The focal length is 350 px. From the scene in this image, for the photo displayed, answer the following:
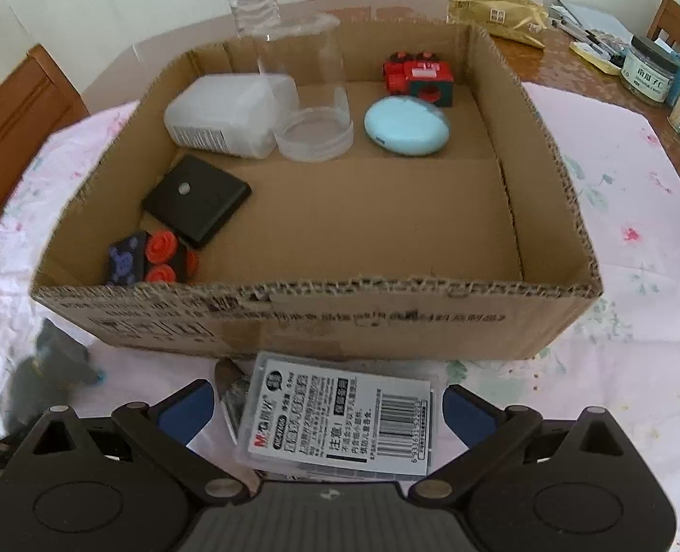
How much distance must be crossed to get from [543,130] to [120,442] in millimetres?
206

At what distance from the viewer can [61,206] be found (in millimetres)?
272

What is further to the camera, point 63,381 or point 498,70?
point 498,70

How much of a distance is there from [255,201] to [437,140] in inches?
4.77

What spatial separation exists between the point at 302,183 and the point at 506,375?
163mm

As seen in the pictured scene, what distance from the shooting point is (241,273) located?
0.195 m

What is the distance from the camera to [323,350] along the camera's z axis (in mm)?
159

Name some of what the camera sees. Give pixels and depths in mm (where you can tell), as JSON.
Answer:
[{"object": "light blue oval case", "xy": [406, 126], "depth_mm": 213}, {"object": "red toy train", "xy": [417, 78], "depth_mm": 231}, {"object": "open cardboard box", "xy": [322, 323], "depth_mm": 129}, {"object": "clear jar", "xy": [313, 100]}, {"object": "gold bag", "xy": [499, 13]}, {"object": "barcode label", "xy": [341, 414], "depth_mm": 145}]

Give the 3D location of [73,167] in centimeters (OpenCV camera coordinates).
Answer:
(-29.7, -13.0, 30.4)

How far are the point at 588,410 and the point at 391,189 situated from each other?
164 millimetres

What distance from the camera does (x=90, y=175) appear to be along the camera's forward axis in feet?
0.567

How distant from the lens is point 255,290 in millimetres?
112

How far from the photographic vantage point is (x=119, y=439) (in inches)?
2.82

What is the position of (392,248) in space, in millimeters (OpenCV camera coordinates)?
(28, -15, 191)

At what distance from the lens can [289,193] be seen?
0.709 feet

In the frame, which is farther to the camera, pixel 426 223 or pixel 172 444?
pixel 426 223

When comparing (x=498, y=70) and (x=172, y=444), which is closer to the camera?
(x=172, y=444)

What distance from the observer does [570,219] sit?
120mm
